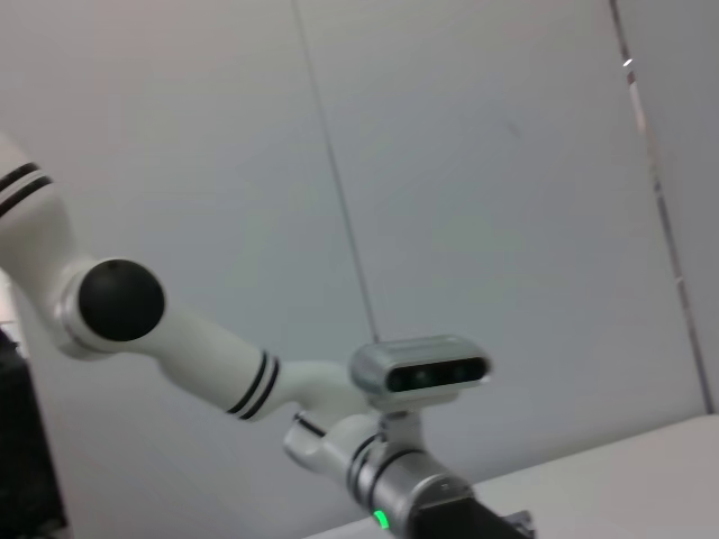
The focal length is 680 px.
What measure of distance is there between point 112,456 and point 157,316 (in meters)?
0.449

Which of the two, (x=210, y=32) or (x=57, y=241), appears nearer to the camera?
(x=57, y=241)

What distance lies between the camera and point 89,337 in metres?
0.483

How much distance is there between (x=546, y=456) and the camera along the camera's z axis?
97.0 centimetres

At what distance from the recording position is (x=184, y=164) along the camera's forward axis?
89.3 cm

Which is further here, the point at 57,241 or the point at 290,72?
the point at 290,72

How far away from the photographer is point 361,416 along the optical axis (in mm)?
533

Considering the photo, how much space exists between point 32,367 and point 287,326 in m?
0.315

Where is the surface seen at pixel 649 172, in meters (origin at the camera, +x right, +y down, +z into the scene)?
(0.414, -0.145, 1.004)

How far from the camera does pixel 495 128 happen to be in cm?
97.2

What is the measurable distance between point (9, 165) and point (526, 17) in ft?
2.440

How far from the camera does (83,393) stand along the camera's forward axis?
0.857 metres

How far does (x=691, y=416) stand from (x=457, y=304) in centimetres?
39.0

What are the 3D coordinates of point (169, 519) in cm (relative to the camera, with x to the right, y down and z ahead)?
(-25.1, 31.6, 87.2)

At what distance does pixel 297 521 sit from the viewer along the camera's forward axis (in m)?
0.906

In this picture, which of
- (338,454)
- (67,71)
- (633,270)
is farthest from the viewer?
(633,270)

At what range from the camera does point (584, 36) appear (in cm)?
99.4

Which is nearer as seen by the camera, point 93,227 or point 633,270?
point 93,227

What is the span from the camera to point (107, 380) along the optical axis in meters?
0.864

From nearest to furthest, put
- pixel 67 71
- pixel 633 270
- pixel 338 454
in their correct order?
pixel 338 454
pixel 67 71
pixel 633 270

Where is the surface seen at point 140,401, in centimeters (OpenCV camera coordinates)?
(-28.8, 16.6, 87.2)

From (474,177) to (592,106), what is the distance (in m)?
0.208

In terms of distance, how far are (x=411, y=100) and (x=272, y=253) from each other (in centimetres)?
28.9
